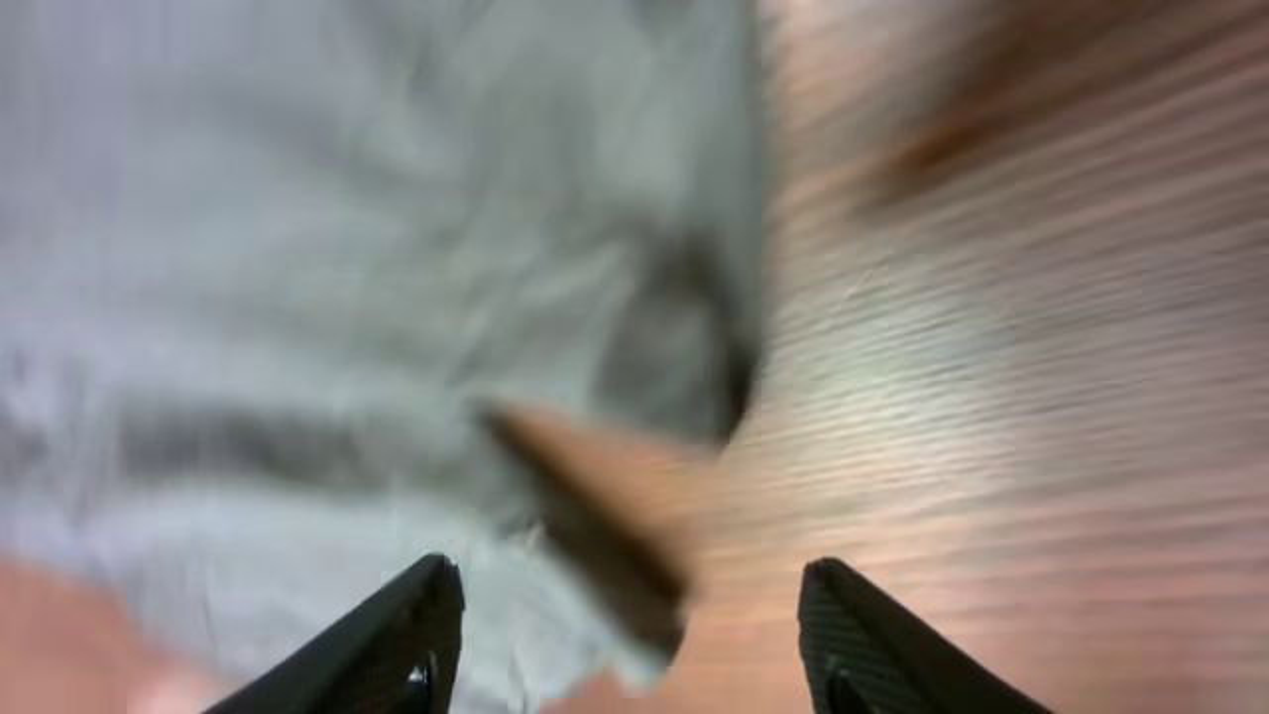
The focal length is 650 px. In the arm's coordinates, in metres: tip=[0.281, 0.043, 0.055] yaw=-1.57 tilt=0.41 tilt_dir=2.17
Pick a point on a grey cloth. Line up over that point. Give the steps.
Grey cloth: pixel (381, 211)
Where the gripper would land: (729, 341)
Error right in the picture ≈ -0.090 m
Error up in the picture ≈ 0.016 m
Picture right, in the arm's axes = (cos(yaw), sin(yaw)) = (cos(-1.57), sin(-1.57)) = (0.001, -1.000)
Picture up, in the arm's axes = (-sin(yaw), cos(yaw)) = (1.000, 0.001)
Move = error right × picture right + error up × picture up = -0.090 × (0.001, -1.000) + 0.016 × (1.000, 0.001) = (0.016, 0.090) m
Goal = tip + move = (0.281, 0.043) + (0.016, 0.090) = (0.297, 0.133) m
Distance to move = √(0.016² + 0.090²) = 0.091 m
Lined up already (within 0.02 m)? 0.091 ≥ 0.02, so no
